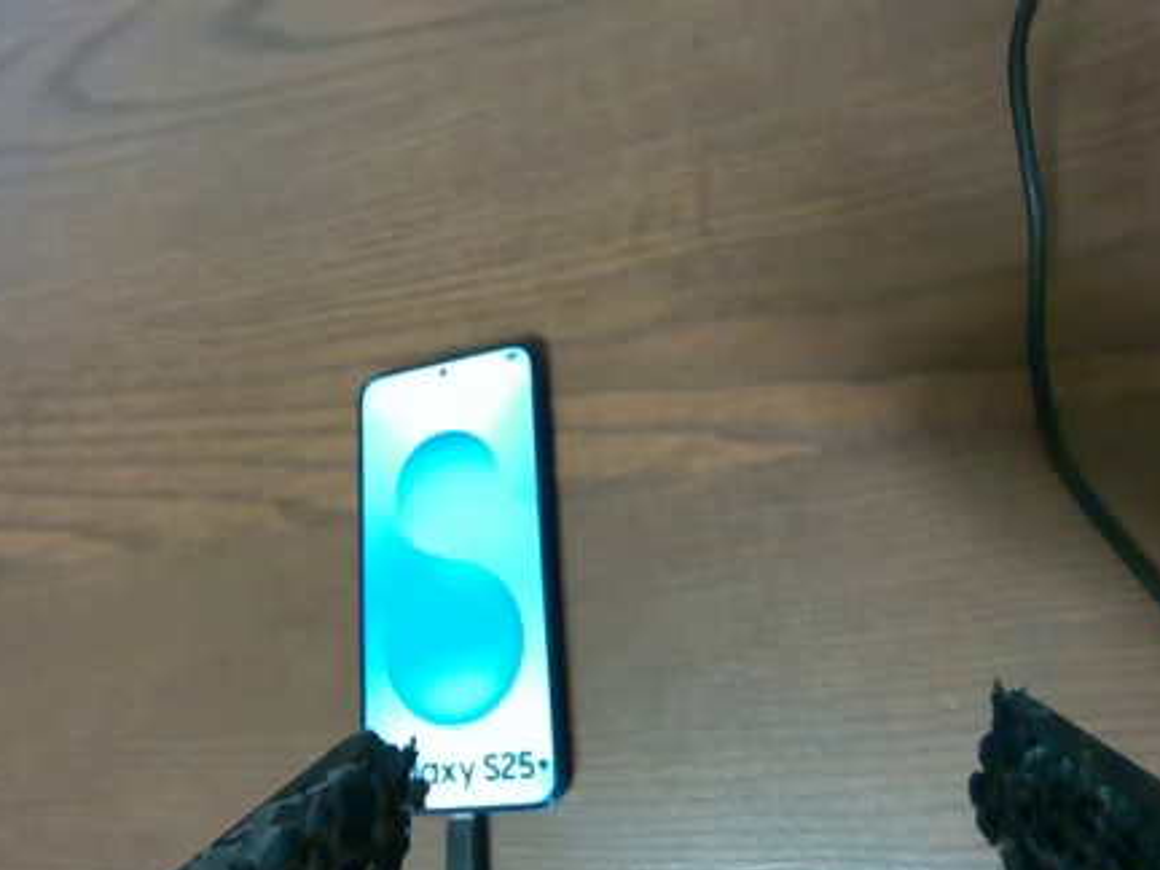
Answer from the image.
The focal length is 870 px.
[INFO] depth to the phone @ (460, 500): 12.1 in.
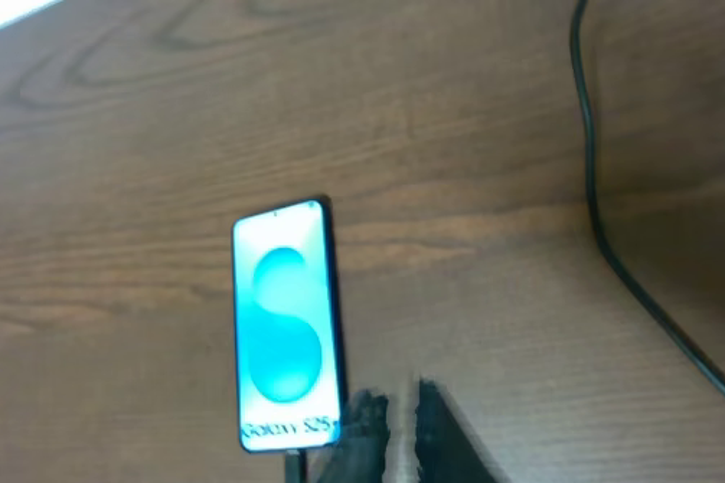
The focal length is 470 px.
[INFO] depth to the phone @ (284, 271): 12.3 in.
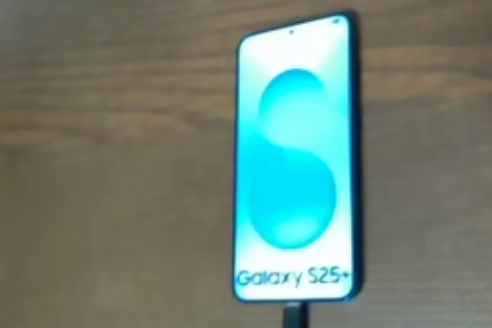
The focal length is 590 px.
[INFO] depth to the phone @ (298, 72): 13.0 in.
